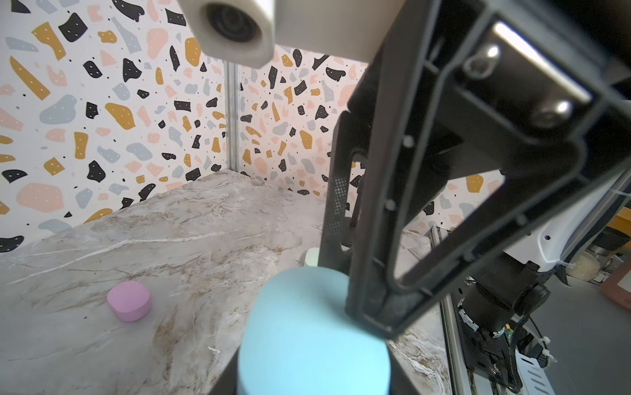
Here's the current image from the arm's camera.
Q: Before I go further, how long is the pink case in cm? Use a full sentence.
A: The longest side of the pink case is approximately 6.1cm.
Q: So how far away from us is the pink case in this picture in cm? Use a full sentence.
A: In this image, the depth of the pink case is roughly 30.5cm.
